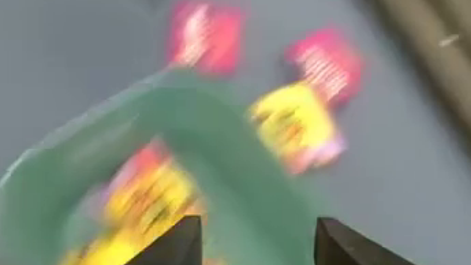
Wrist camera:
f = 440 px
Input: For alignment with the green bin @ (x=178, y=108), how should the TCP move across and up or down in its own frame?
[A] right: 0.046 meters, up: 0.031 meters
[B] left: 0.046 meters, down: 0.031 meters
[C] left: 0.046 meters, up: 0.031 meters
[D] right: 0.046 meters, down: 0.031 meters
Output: [B] left: 0.046 meters, down: 0.031 meters
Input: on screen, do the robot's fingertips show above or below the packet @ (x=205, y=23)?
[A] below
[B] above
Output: [A] below
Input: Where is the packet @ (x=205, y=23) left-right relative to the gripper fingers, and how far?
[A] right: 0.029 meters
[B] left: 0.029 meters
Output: [B] left: 0.029 meters
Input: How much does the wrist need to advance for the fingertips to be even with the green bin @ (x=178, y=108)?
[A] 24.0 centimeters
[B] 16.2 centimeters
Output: [A] 24.0 centimeters
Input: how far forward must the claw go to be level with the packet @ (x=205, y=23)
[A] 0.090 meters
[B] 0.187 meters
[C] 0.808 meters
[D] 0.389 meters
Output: [D] 0.389 meters
